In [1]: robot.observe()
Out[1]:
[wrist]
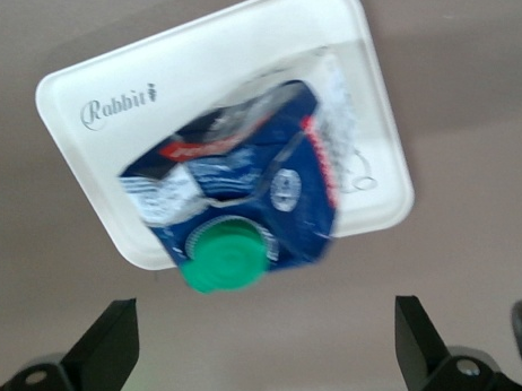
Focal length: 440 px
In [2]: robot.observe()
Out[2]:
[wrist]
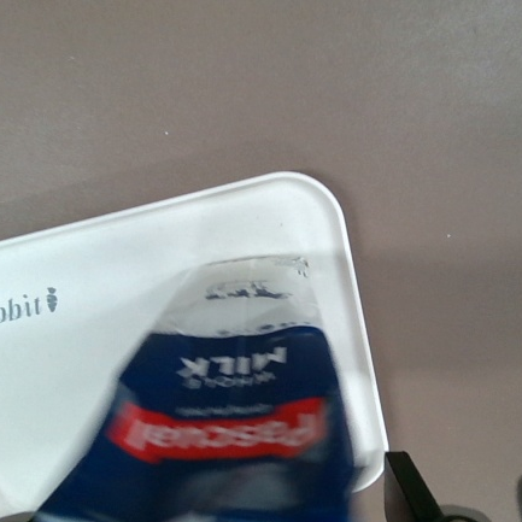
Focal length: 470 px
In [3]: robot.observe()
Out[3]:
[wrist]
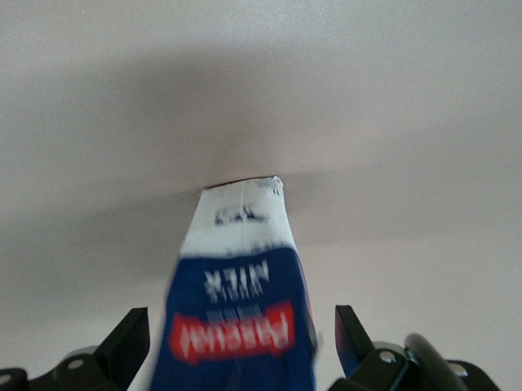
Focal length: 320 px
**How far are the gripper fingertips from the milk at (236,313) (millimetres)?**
17 mm.

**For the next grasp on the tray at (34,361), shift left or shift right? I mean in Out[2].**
Left.

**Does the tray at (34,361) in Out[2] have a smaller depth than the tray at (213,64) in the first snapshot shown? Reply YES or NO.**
YES.

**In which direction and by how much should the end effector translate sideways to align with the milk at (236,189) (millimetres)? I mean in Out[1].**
Left by 9 mm.

